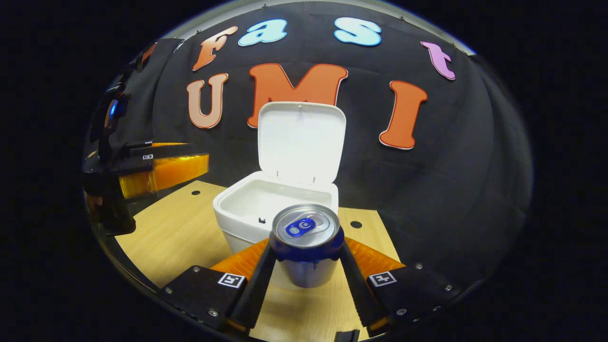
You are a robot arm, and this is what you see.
What's the distance to the open-lidded bin from the camera position in cm? A rough figure will do. Leave out the unit. If it isn't there, say absent.

33

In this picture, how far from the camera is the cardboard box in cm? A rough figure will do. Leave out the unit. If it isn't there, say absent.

absent

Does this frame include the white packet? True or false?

false

Who is nearer to the camera, the spot at (228, 229) or the spot at (411, 206)?

spot at (228, 229)

Point to a can, then give the depth in cm. If it isn't there, say absent.

(305, 242), 11 cm

